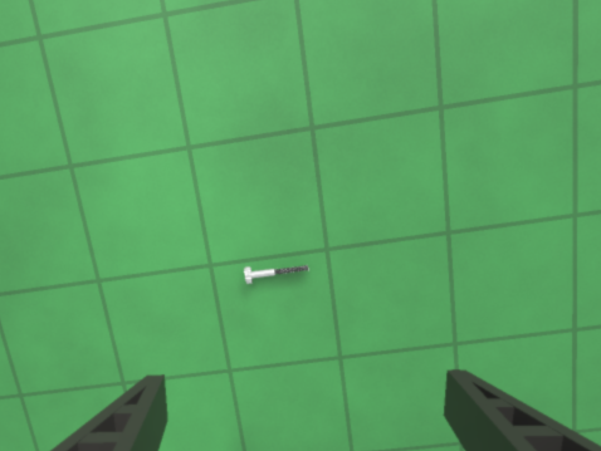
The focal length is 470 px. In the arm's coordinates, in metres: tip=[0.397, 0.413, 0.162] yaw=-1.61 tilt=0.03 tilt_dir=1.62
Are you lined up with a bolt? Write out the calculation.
Bolt: pixel (270, 271)
Spot straight below the gripper: (294, 292)
Error right in the image ≈ -0.010 m
Error up in the image ≈ 0.011 m
Image right, in the arm's axes = (cos(yaw), sin(yaw)) = (cos(-1.61), sin(-1.61)) = (-0.039, -0.999)
Image up, in the arm's axes = (-sin(yaw), cos(yaw)) = (0.999, -0.039)
Move = error right × image right + error up × image up = -0.010 × (-0.039, -0.999) + 0.011 × (0.999, -0.039) = (0.011, 0.010) m
Target = tip + move = (0.397, 0.413) + (0.011, 0.010) = (0.408, 0.423) m
Distance to move = √(0.011² + 0.010²) = 0.015 m
Lined up (within 0.02 m)? 0.015 < 0.02, so yes
